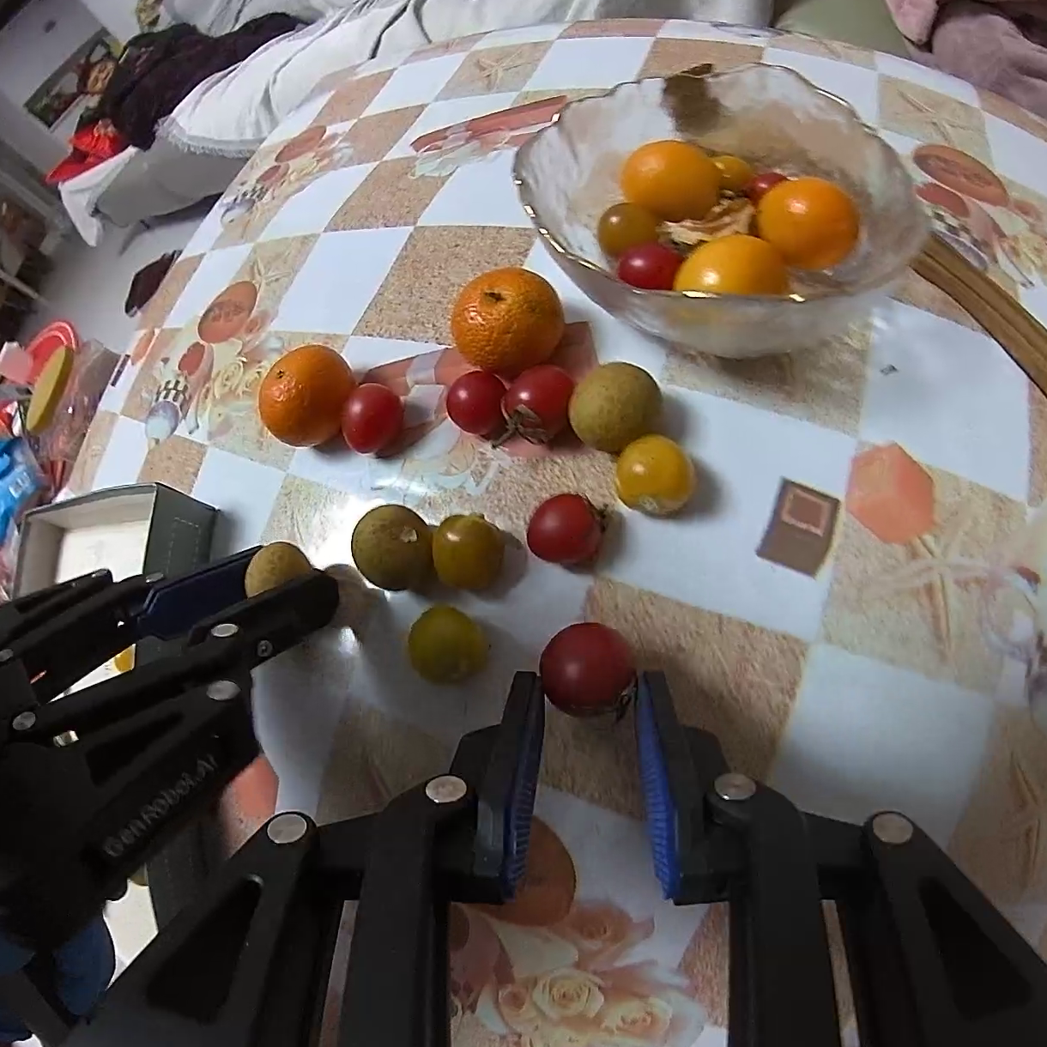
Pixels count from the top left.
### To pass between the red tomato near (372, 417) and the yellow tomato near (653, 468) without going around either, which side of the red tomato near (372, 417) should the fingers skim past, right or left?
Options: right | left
right

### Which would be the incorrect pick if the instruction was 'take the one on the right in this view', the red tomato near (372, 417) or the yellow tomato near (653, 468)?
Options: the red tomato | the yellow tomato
the red tomato

